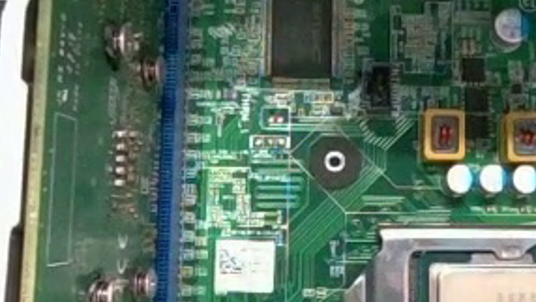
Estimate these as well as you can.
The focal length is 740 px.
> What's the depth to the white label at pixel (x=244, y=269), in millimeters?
From the viewpoint of this photo, the white label at pixel (x=244, y=269) is 166 mm away.
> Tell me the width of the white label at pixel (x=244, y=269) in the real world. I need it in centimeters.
The estimated width of the white label at pixel (x=244, y=269) is 1.3 cm.
